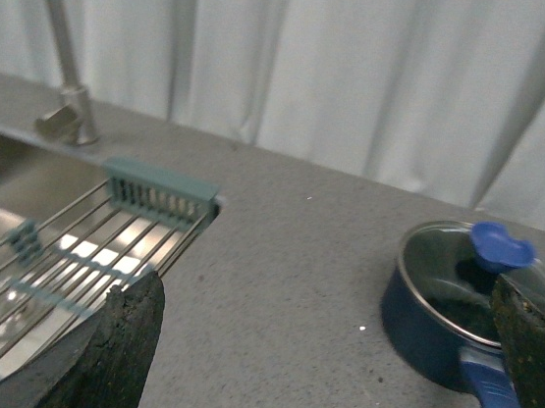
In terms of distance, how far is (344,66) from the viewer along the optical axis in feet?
1.982

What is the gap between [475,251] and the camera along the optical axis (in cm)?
36.0

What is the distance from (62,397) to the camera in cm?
6.2

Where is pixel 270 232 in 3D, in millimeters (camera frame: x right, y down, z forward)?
(-2, 40, 542)

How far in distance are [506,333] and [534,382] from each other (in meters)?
0.012

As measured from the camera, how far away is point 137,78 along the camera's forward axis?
2.497 ft

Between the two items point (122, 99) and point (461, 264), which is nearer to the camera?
point (461, 264)

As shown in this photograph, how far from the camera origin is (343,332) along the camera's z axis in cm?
41.4

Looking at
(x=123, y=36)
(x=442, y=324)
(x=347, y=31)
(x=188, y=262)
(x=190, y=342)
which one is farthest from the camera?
(x=123, y=36)

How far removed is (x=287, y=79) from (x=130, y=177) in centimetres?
29.8

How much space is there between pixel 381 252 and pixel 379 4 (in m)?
0.345

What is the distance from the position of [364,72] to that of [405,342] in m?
0.402

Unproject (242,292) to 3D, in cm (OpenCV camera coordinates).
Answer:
(-3.4, 10.1, 44.6)

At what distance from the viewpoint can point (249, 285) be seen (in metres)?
0.456

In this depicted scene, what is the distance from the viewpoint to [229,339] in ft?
1.291

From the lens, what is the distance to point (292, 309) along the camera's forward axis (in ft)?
1.421

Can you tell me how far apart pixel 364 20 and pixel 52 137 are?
51.2 cm

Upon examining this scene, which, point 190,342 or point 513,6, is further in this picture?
point 513,6

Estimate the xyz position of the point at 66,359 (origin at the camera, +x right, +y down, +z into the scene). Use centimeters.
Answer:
(-3.6, 2.7, 6.8)

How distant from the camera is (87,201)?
0.652 meters

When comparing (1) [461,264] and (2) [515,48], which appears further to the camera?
(2) [515,48]

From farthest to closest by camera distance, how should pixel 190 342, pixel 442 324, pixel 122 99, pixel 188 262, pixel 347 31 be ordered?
pixel 122 99
pixel 347 31
pixel 188 262
pixel 190 342
pixel 442 324

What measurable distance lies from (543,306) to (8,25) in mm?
1021
